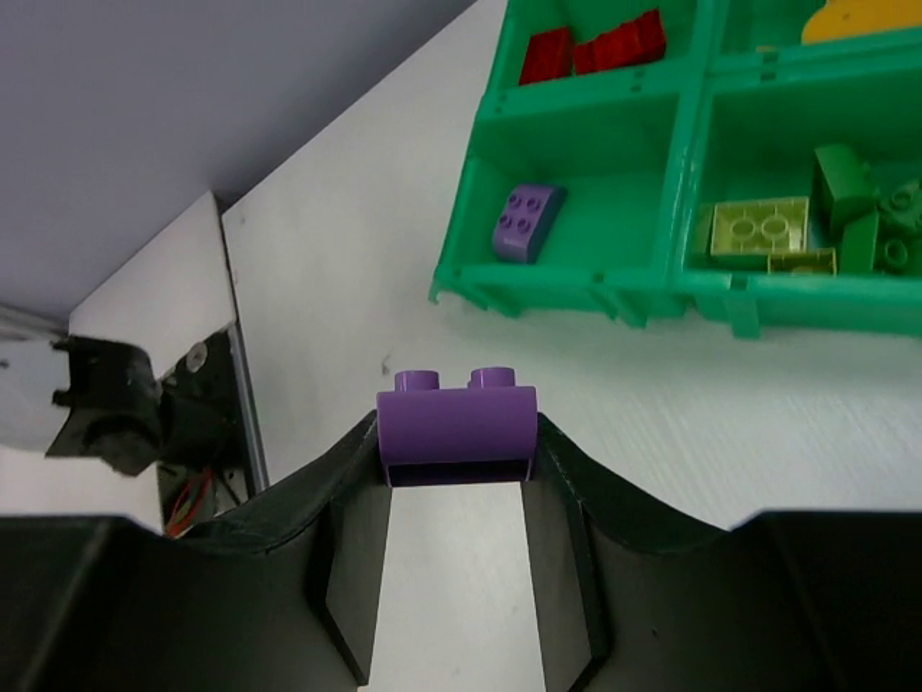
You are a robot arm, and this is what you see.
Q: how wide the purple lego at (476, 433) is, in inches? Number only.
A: 0.9
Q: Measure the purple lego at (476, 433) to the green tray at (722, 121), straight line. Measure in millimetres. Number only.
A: 267
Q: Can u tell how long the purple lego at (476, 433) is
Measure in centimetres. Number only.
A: 3.5
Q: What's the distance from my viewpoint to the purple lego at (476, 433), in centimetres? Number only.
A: 12.3
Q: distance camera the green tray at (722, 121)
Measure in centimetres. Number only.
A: 30.4
